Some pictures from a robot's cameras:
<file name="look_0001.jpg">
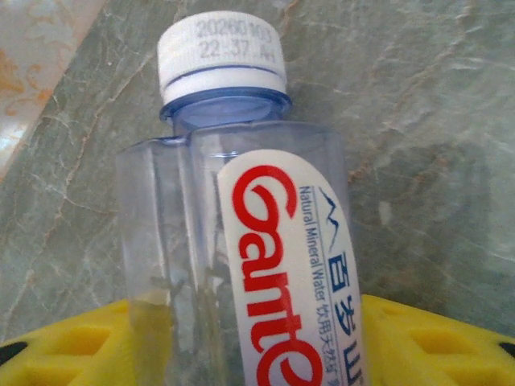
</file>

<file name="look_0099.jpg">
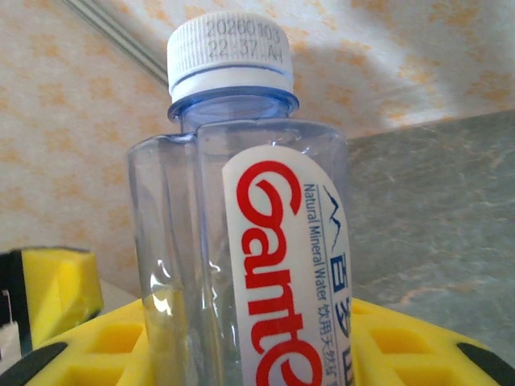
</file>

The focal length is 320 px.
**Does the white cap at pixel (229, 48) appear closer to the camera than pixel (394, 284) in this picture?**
yes

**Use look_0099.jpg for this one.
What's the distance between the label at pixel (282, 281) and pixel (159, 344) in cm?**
Roughly 2.9 cm in a straight line.

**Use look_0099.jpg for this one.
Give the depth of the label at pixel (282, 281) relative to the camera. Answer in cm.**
The camera is 5.2 cm from the label at pixel (282, 281).

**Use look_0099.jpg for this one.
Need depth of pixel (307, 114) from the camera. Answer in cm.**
About 64.2 cm from the camera.

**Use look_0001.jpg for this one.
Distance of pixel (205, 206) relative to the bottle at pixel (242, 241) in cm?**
About 1.0 cm apart.

